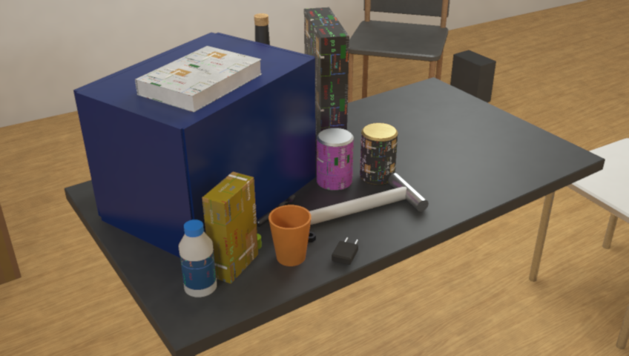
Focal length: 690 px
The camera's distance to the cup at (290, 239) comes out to one hundred sixteen centimetres.
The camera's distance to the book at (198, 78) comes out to one hundred sixteen centimetres.
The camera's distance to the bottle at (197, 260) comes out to one hundred nine centimetres.
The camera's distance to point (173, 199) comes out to one hundred sixteen centimetres.
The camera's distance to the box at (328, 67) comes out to one hundred thirty-eight centimetres.
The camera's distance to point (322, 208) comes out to one hundred thirty-one centimetres.
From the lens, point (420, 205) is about one hundred thirty-three centimetres away.
